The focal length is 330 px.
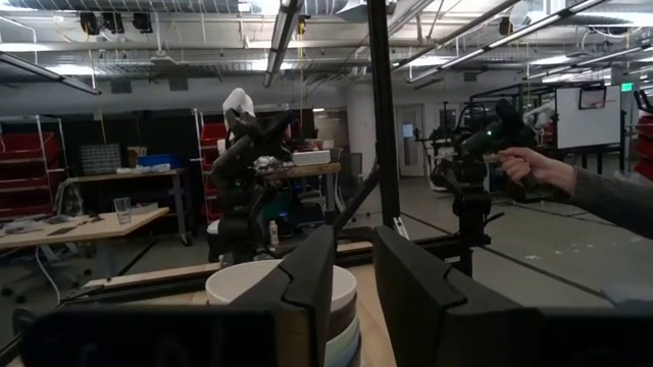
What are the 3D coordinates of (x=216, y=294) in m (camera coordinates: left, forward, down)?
(0.109, 0.322, 0.105)

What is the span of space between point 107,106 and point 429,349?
19.132 ft

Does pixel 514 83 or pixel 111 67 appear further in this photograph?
pixel 514 83

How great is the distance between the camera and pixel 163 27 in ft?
13.43

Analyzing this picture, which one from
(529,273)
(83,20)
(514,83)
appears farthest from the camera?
(514,83)

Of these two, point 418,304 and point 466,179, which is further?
point 466,179

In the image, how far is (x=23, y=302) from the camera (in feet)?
8.98

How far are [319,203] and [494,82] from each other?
3940 mm

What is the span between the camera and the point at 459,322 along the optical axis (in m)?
0.05

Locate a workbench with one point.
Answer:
[82, 222]

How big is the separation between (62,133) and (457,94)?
587.9 centimetres

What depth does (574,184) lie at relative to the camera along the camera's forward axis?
1.996ft

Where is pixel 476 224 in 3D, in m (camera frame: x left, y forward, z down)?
(-0.402, 0.893, 0.104)

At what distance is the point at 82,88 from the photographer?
4.57 metres

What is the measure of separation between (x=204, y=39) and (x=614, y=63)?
588.9cm

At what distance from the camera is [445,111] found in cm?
526.2

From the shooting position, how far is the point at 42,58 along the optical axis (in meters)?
4.26

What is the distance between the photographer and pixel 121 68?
4698mm
